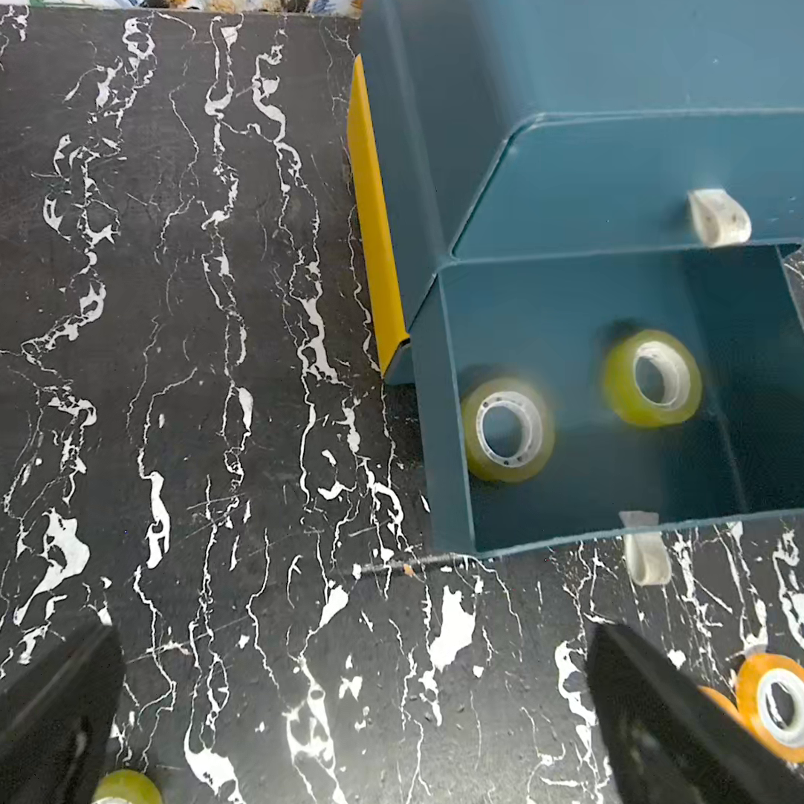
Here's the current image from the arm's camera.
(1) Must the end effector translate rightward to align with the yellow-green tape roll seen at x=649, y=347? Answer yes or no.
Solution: Yes
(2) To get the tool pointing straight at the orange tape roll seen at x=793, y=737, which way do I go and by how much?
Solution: Right 26.7 cm, then down 23.9 cm
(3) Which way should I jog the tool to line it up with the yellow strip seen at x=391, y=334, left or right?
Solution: Right
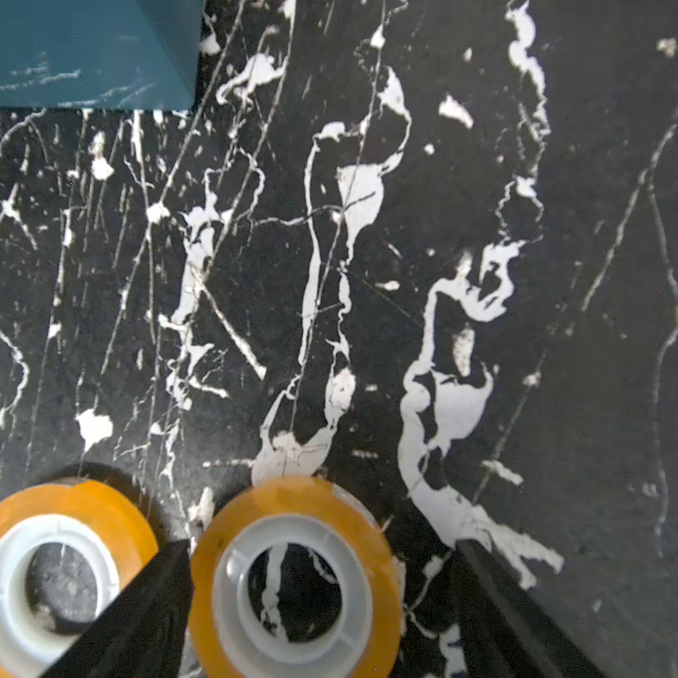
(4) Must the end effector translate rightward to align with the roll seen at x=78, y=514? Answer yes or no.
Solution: No
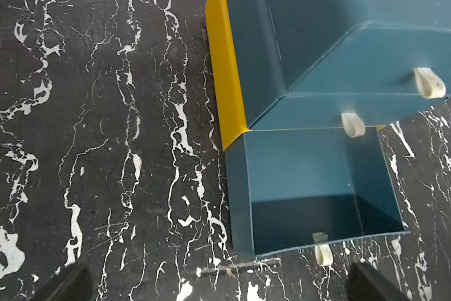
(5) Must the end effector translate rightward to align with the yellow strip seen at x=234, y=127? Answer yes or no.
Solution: Yes
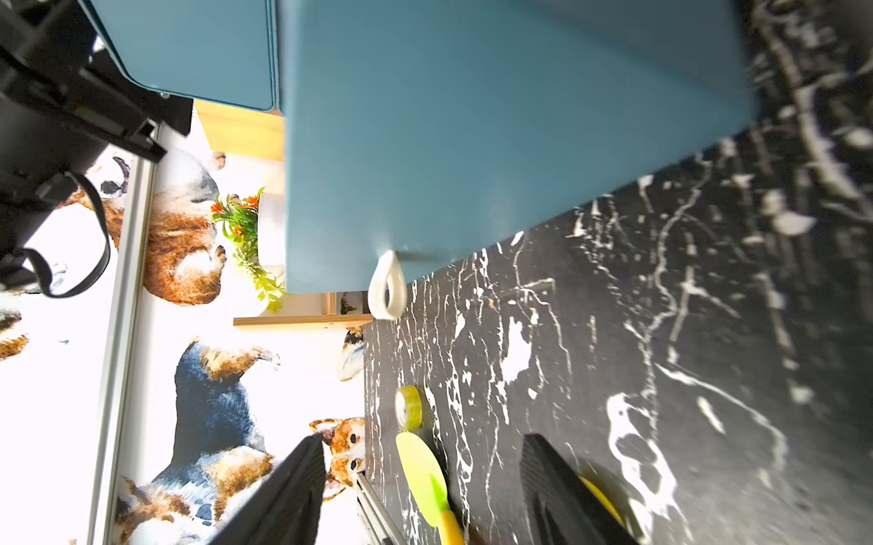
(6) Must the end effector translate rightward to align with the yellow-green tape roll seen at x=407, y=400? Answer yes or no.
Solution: No
